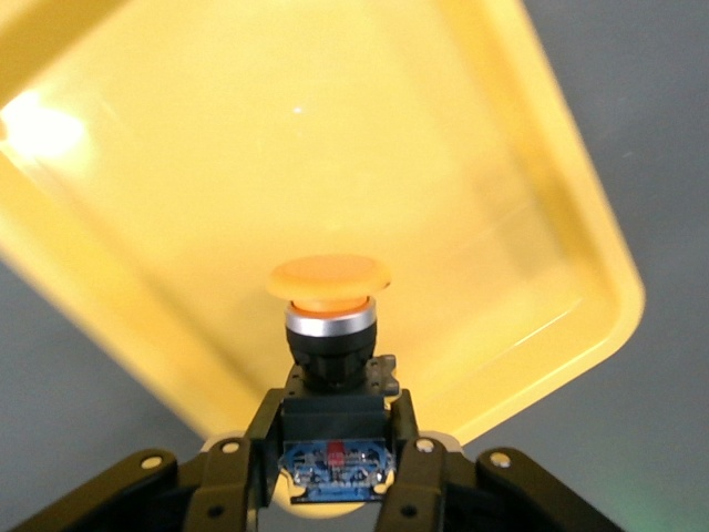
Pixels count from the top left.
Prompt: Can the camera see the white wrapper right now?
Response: Nope

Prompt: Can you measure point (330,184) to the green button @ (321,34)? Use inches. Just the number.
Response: Green button not found

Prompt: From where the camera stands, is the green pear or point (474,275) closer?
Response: Not found

